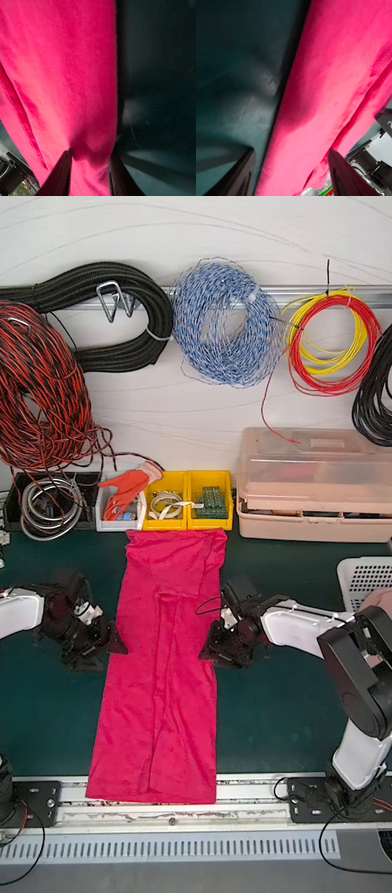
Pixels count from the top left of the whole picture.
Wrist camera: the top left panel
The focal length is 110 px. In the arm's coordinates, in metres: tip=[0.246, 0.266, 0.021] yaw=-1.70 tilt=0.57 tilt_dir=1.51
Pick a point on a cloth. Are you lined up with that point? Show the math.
Cloth: at (53, 83)
Spot straight below the gripper: (85, 158)
Offset right in the picture ≈ -0.028 m
Offset up in the picture ≈ 0.058 m
Picture right, in the arm's axes = (cos(yaw), sin(yaw)) = (cos(-1.70), sin(-1.70)) = (-0.129, -0.992)
Picture up, in the arm's axes = (-sin(yaw), cos(yaw)) = (0.992, -0.129)
Move = offset right * picture right + offset up * picture up = -0.028 * (-0.129, -0.992) + 0.058 * (0.992, -0.129) = (0.061, 0.020) m
Goal = tip + move = (0.246, 0.266) + (0.061, 0.020) = (0.307, 0.286) m
Length of the move = sqrt(0.061^2 + 0.020^2) = 0.064 m
Lined up (within 0.02 m)? 0.064 >= 0.02, so no
